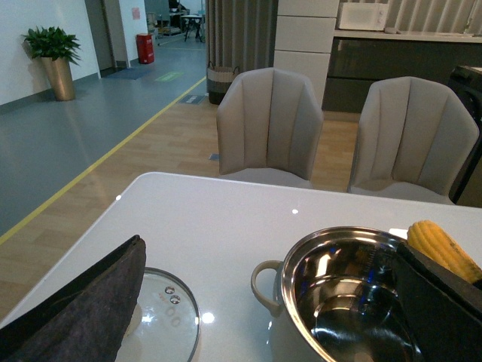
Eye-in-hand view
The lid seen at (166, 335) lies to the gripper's left.
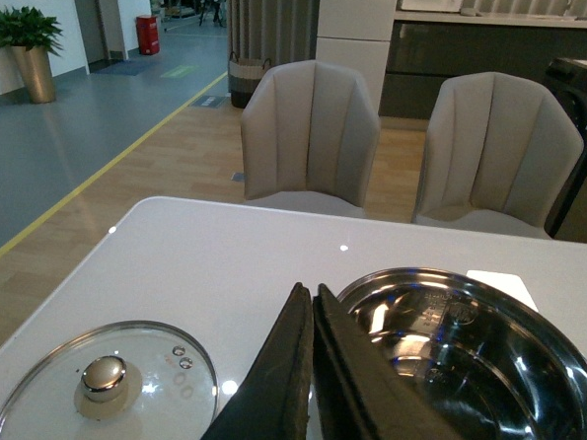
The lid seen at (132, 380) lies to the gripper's left.
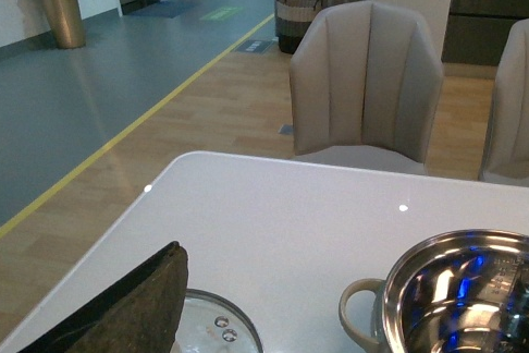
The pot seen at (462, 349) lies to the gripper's right.
